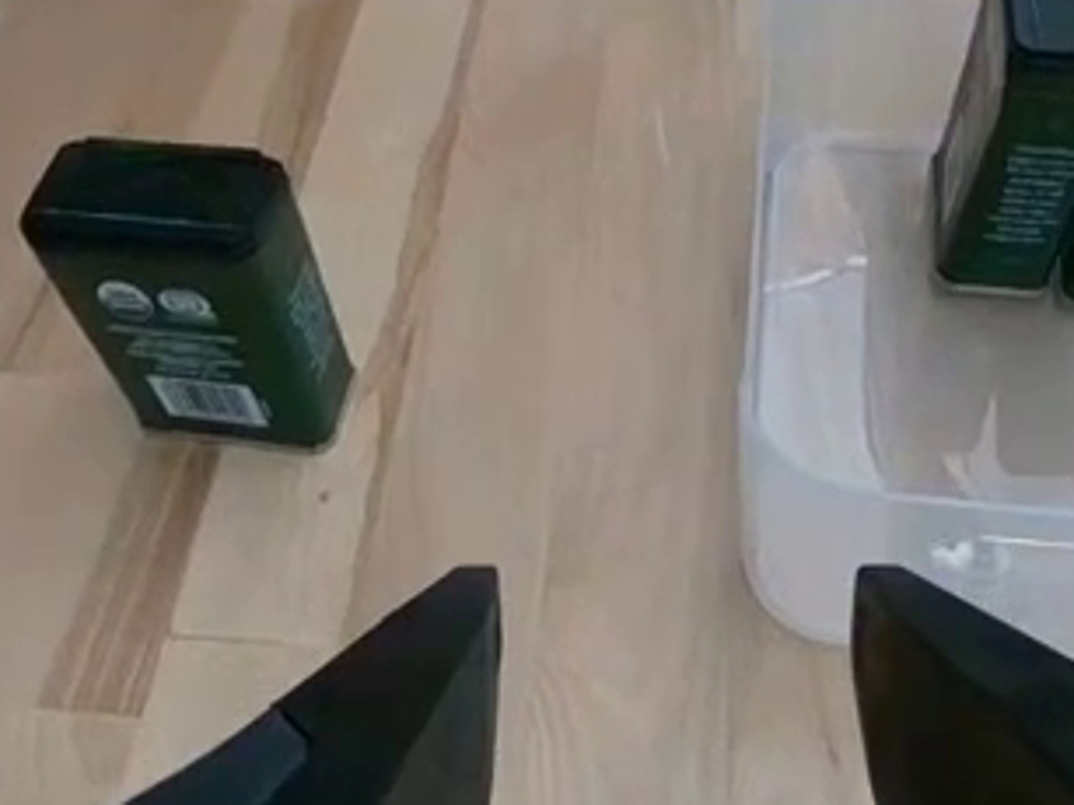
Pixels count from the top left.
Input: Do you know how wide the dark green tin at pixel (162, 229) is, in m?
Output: Around 0.059 m
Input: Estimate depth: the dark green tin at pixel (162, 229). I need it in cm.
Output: Around 24.8 cm
